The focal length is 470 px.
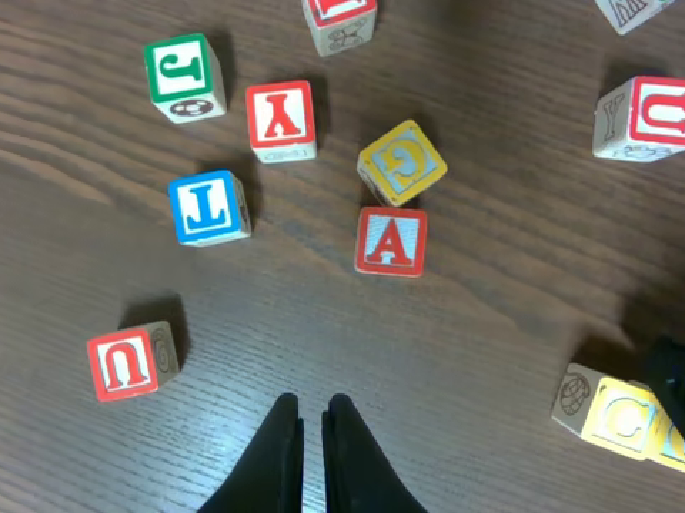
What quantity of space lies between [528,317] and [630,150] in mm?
92

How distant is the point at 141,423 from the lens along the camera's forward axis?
0.781 ft

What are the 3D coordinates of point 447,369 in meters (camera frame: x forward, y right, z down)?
(0.241, 0.053, 0.058)

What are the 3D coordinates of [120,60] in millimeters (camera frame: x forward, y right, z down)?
(243, -121, -107)

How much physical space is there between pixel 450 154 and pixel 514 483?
6.75 inches

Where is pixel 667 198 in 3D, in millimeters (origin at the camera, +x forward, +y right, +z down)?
(246, 164, -29)

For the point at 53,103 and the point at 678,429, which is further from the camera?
the point at 53,103

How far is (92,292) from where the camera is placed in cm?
23.9

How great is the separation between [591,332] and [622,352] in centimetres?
1.8

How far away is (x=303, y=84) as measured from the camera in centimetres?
21.3

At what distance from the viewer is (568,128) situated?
0.807 feet

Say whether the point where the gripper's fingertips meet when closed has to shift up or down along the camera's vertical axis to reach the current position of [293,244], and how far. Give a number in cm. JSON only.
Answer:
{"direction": "up", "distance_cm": 4.0}

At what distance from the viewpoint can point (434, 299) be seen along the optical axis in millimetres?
242

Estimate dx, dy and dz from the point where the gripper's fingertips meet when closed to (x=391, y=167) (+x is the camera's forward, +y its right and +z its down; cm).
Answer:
(11.9, 3.0, -7.4)

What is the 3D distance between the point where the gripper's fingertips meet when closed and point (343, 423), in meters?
0.018

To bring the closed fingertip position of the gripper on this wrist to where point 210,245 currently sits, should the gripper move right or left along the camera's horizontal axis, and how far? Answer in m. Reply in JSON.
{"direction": "left", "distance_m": 0.062}

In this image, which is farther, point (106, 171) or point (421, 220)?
point (106, 171)

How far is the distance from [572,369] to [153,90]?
24.5cm

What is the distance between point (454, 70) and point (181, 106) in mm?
141

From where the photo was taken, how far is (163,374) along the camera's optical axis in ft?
0.717

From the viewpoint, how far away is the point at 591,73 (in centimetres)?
24.7

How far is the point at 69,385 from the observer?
0.781 ft

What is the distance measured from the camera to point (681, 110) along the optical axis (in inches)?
8.52

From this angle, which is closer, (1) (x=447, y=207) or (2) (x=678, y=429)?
(2) (x=678, y=429)

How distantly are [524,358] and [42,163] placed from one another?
0.907 feet
